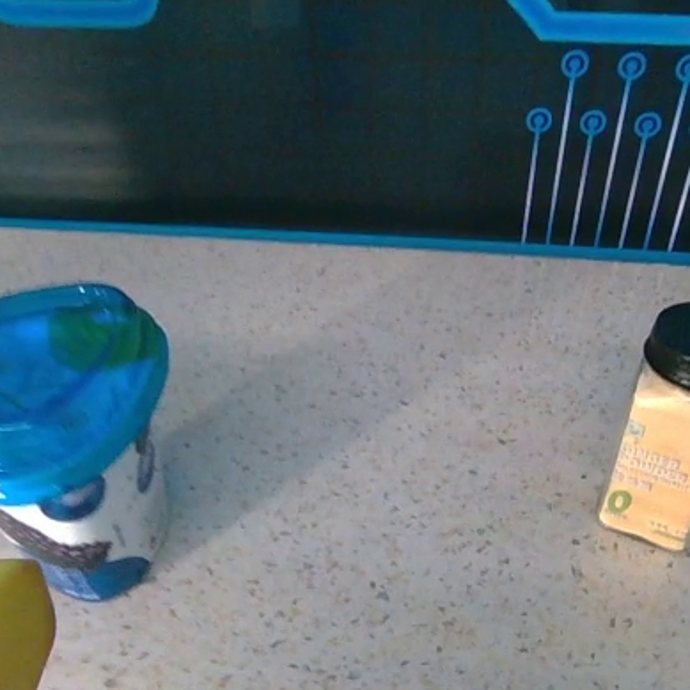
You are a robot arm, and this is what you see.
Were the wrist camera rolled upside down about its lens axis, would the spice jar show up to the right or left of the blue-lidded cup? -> left
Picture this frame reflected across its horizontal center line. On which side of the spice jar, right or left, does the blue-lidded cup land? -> left
